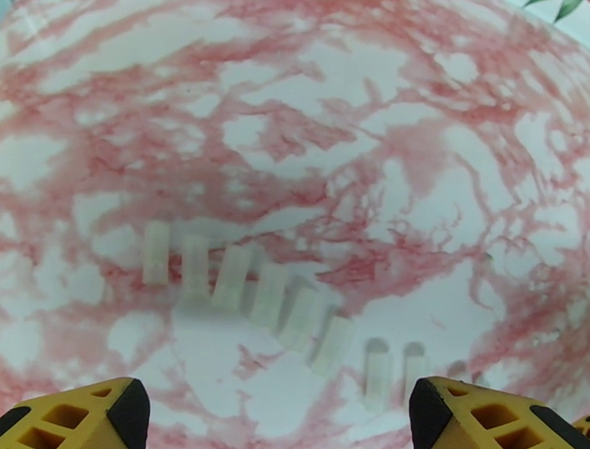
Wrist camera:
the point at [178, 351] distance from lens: 18.5 centimetres
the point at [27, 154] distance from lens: 20.1 centimetres
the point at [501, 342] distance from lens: 21.3 centimetres
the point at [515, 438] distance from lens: 5.8 centimetres
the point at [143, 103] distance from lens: 22.3 centimetres
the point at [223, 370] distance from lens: 18.6 centimetres
